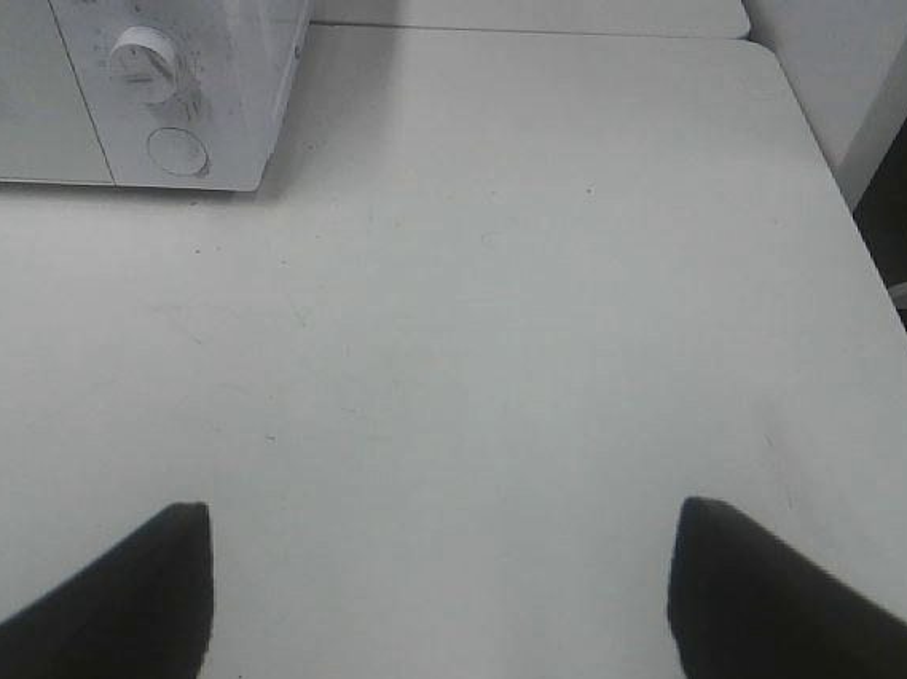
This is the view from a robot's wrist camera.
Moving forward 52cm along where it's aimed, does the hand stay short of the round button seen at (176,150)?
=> nope
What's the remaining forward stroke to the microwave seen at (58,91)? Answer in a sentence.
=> Along where the gripper points, the separation between its tips and the microwave is 39.2cm.
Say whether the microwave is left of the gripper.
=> yep
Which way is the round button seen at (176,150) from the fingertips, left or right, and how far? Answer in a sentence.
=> The TCP must translate sideways to align with the round button seen at (176,150), by 15.7cm to the left.
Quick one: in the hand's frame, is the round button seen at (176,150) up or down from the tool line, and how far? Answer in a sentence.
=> According to the wrist camera, the round button seen at (176,150) sits relative to the claw's center line at 1.2cm up.
